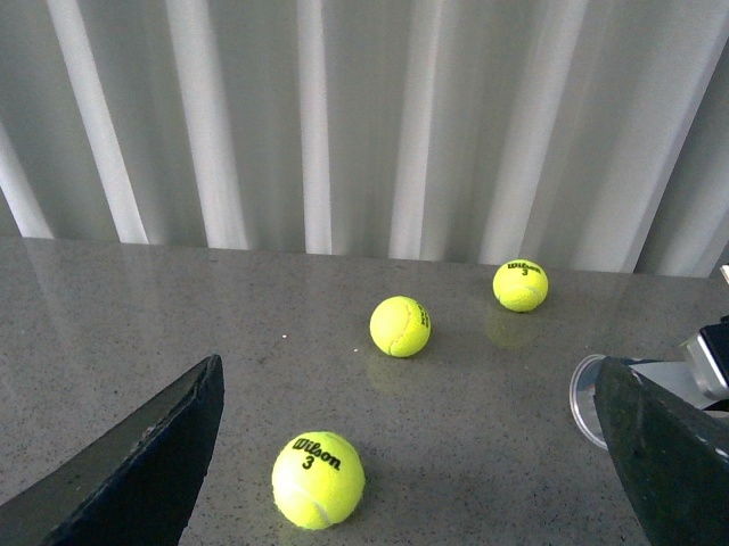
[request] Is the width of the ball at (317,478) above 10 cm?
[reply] No
